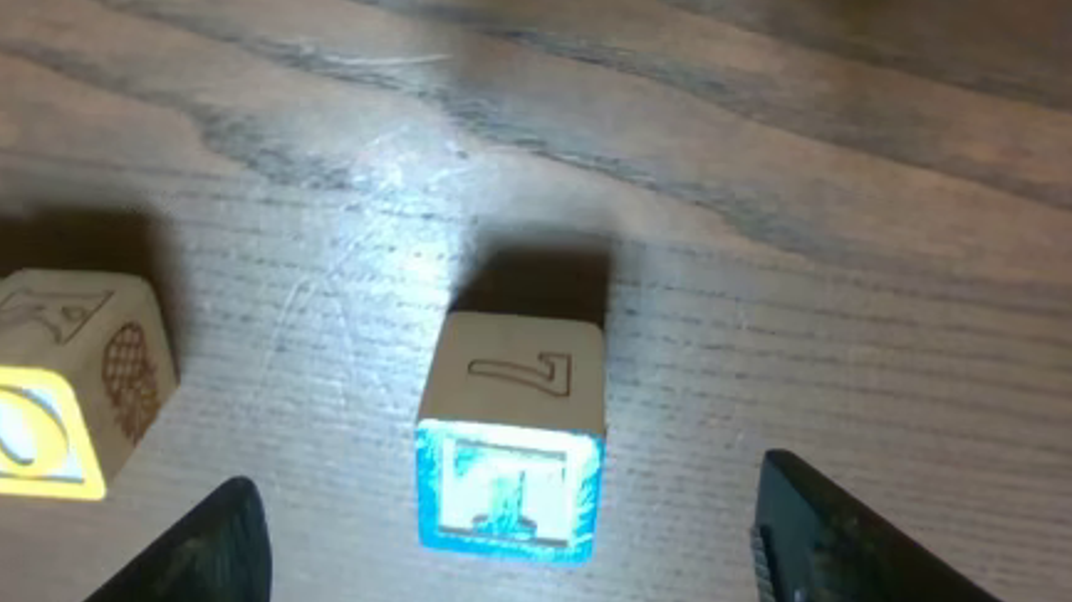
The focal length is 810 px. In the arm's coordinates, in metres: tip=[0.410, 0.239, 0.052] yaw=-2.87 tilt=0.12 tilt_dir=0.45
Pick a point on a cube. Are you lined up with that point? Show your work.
Cube: pixel (43, 385)
Going straight down, the gripper lands at: (529, 287)
Offset right in the image ≈ -0.078 m
Offset up in the image ≈ -0.008 m
Image right, in the arm's axes = (cos(yaw), sin(yaw)) = (cos(-2.87), sin(-2.87)) = (-0.963, -0.268)
Image up, in the arm's axes = (-sin(yaw), cos(yaw)) = (0.268, -0.963)
Move = offset right × image right + offset up × image up = -0.078 × (-0.963, -0.268) + (-0.008) × (0.268, -0.963) = (0.073, 0.029) m
Goal = tip + move = (0.410, 0.239) + (0.073, 0.029) = (0.483, 0.268) m
Distance to move = √(0.073² + 0.029²) = 0.079 m
Lined up (within 0.02 m)? 0.079 ≥ 0.02, so no
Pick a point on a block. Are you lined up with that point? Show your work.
Block: pixel (511, 429)
Going straight down, the gripper lands at: (529, 287)
Offset right in the image ≈ -0.001 m
Offset up in the image ≈ -0.010 m
Image right, in the arm's axes = (cos(yaw), sin(yaw)) = (cos(-2.87), sin(-2.87)) = (-0.963, -0.268)
Image up, in the arm's axes = (-sin(yaw), cos(yaw)) = (0.268, -0.963)
Move = offset right × image right + offset up × image up = -0.001 × (-0.963, -0.268) + (-0.010) × (0.268, -0.963) = (-0.002, 0.010) m
Goal = tip + move = (0.410, 0.239) + (-0.002, 0.010) = (0.408, 0.249) m
Distance to move = √((-0.002)² + 0.010²) = 0.010 m
Lined up (within 0.02 m)? 0.010 < 0.02, so yes
